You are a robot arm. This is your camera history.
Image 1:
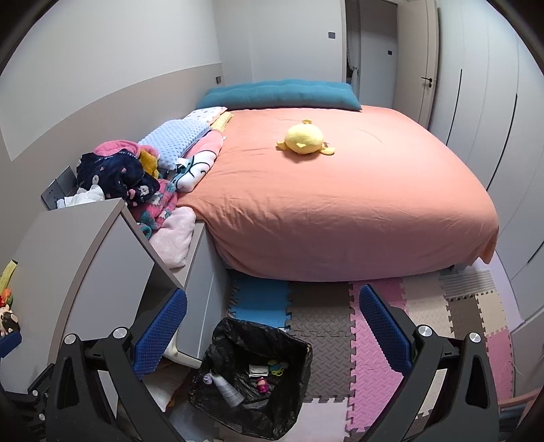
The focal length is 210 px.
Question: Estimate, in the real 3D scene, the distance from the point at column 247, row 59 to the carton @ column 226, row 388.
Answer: approximately 304.7 cm

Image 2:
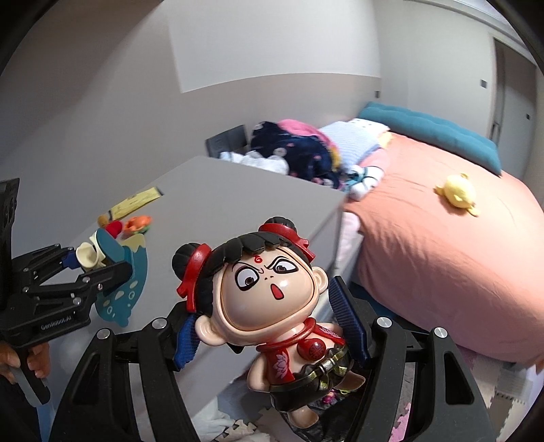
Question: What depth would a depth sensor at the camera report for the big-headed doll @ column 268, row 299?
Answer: approximately 7.4 cm

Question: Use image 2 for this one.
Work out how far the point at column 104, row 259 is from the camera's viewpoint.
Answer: approximately 13.4 cm

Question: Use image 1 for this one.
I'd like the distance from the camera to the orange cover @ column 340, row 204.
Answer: approximately 70.1 cm

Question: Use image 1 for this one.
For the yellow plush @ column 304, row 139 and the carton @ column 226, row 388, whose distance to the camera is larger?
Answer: the yellow plush

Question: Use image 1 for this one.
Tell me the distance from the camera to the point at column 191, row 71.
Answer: approximately 135.2 cm

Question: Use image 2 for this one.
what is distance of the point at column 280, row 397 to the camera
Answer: approximately 6.2 cm

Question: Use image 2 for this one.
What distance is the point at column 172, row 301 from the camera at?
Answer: approximately 24.2 cm

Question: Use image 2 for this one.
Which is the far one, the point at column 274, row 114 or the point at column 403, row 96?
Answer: the point at column 403, row 96

